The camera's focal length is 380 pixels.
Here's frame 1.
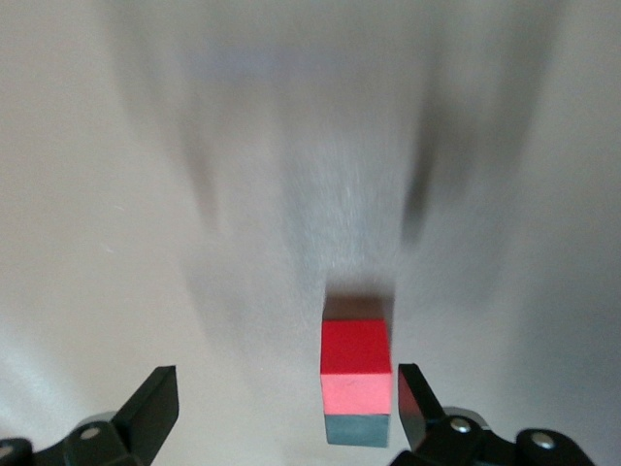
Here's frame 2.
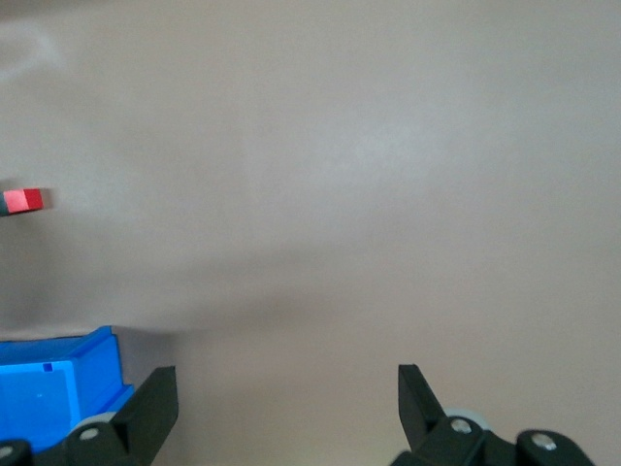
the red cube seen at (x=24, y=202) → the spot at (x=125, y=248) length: 0.17 metres.
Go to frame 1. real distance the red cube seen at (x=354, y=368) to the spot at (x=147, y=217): 0.12 metres.
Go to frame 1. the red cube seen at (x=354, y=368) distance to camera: 0.17 metres.
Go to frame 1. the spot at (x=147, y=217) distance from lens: 0.19 metres.
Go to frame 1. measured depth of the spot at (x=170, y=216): 0.18 metres.
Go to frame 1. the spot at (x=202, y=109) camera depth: 0.15 metres.
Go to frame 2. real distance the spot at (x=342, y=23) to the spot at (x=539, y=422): 0.79 metres.
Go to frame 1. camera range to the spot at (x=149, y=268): 0.21 metres.
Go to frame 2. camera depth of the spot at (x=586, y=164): 0.63 metres.
